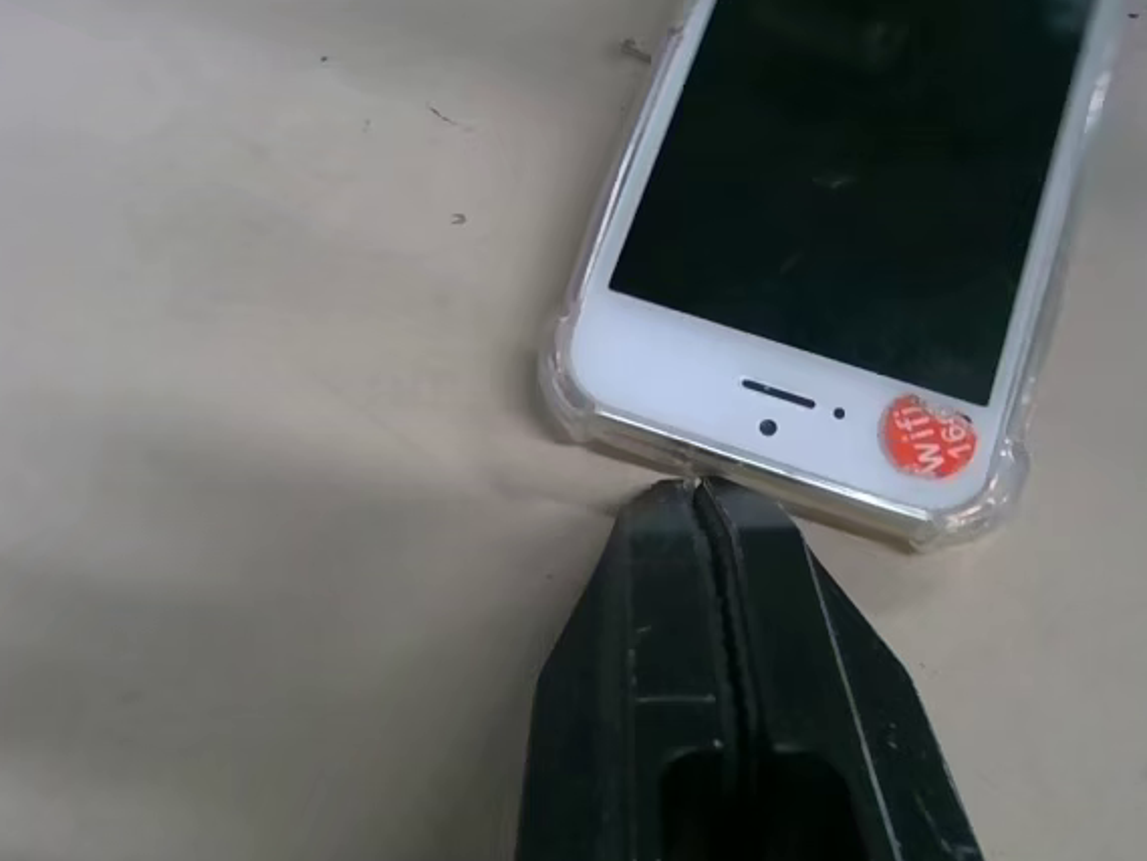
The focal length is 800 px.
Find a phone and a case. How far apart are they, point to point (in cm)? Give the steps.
Phone: pixel (809, 301), depth ≈ 10.4 cm
Case: pixel (670, 450), depth ≈ 10.1 cm
Difference across the image ≈ 2.7 cm
Depth difference = 10.4 − 10.1 = 0.3 cm
Straight-line distance = √(difference across the image² + depth difference²) = √(2.7² + 0.3²) = 2.7 cm
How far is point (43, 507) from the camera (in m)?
0.098
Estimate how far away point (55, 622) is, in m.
0.094
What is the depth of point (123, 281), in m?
0.110
